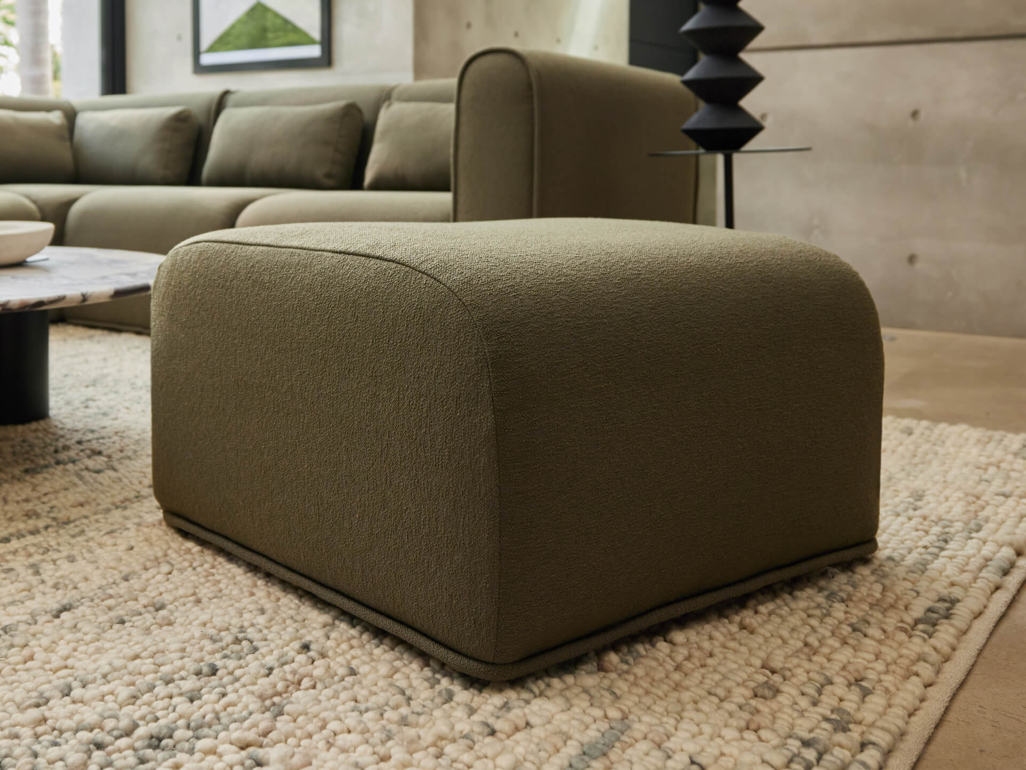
At what distance from the camera does pixel (506, 366) appear, in cm? Roughly is fine.
Depth: 203 cm.
Farther one, pixel (866, 534) or the ottoman base trim located at (534, 659)?
Pixel (866, 534) is the farther one.
Pixel (564, 339): less than 400 cm from camera?
yes
Estimate the camera's range to pixel (194, 468). Answer in cm. Roughly is fine.
Close to 250 cm.
Please give distance of pixel (506, 366) from the ottoman base trim located at (534, 659). Answer in cm. Roughly is fine.
Roughly 41 cm.
Quick check: how far is pixel (866, 534) from pixel (564, 339), in cm? Roughly is fine.
72 cm
